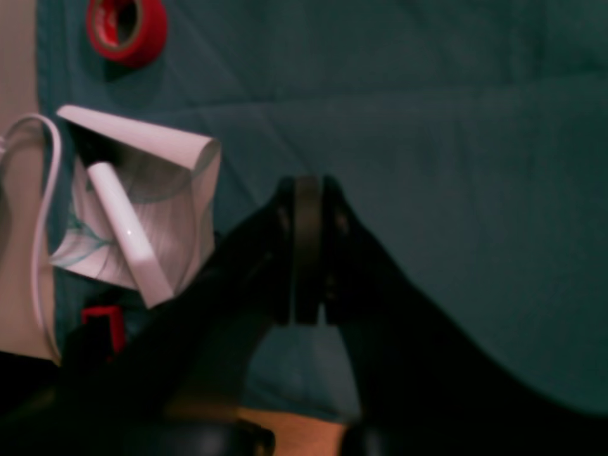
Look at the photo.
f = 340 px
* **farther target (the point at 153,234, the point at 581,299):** the point at 153,234
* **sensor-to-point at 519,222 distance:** 16 cm
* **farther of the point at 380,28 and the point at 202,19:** the point at 202,19
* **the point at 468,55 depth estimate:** 16 cm
